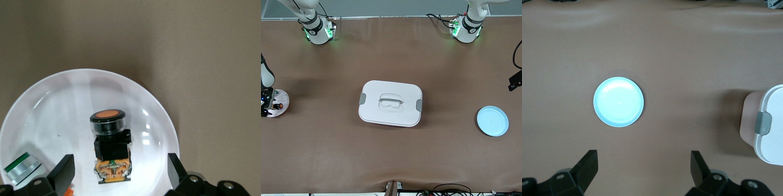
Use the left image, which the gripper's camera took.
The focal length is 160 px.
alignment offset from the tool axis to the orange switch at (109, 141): Left 1.0cm; up 2.1cm.
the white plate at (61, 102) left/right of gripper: Left.
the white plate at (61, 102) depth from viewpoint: 16.7cm.
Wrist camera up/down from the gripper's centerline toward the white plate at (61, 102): Up.
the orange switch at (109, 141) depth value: 15.0cm.
